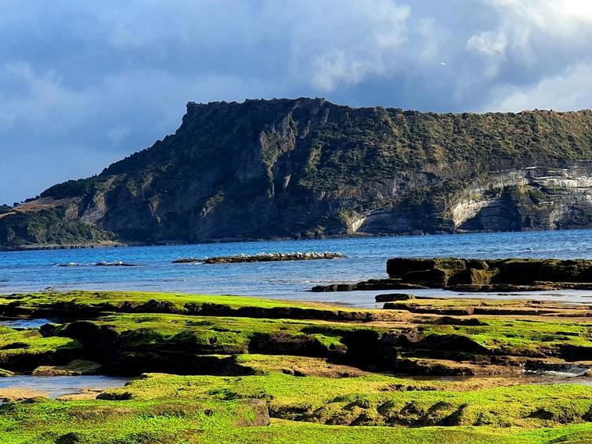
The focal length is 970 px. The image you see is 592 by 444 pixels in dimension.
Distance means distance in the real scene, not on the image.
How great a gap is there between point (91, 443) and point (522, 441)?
19.0 feet

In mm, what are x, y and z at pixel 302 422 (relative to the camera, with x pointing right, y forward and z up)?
(112, 15796, -3291)

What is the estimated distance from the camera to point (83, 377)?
28071 mm

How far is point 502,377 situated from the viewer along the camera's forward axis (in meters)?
23.9

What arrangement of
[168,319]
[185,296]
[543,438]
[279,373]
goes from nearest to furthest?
[543,438] → [279,373] → [168,319] → [185,296]

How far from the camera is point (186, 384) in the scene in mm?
20199

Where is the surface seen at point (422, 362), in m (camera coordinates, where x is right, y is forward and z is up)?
(3.36, 25.44, -3.74)

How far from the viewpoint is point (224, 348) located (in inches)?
1075

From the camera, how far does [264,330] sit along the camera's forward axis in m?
30.3

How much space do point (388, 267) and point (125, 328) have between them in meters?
44.1

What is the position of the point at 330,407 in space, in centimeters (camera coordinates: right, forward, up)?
(63, 1743, -337)

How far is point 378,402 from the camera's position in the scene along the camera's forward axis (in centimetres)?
1760

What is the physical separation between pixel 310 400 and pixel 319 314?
1968 centimetres

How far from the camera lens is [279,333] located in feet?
92.7

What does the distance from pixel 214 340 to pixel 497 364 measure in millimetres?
8124

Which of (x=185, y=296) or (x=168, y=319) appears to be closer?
(x=168, y=319)

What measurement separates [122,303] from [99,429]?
110ft

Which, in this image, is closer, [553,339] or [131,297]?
[553,339]

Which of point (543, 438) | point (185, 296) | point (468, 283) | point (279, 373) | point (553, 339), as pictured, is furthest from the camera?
point (468, 283)

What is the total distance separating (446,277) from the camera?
222ft

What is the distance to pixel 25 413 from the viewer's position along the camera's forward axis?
610 inches

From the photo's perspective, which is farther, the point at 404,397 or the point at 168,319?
the point at 168,319

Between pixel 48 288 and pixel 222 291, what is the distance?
20.7 metres
